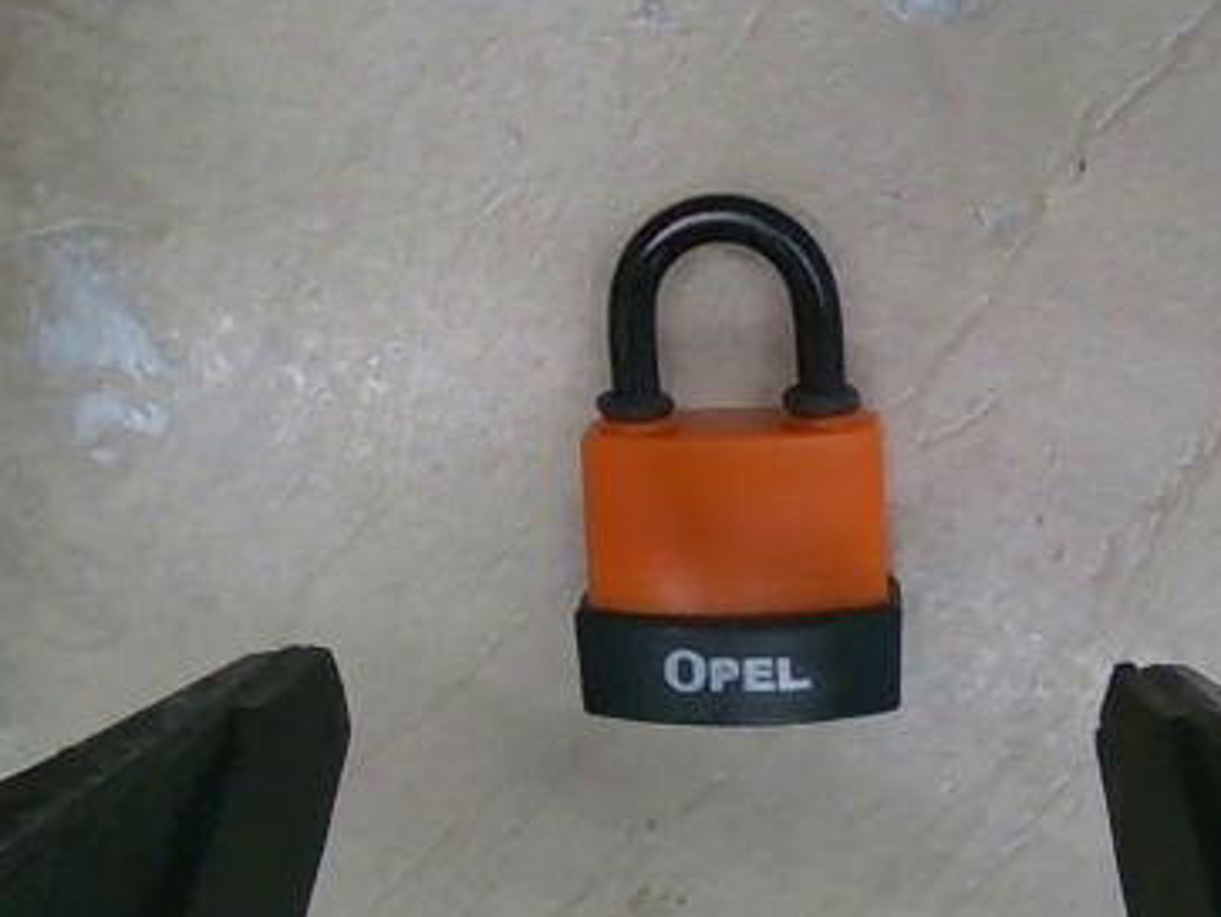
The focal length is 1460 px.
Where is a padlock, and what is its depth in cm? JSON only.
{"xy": [736, 625], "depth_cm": 20.0}
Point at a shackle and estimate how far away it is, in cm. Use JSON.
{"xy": [716, 220], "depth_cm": 19.7}
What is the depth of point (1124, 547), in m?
0.219
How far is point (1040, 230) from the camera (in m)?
0.205
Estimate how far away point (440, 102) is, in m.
0.202
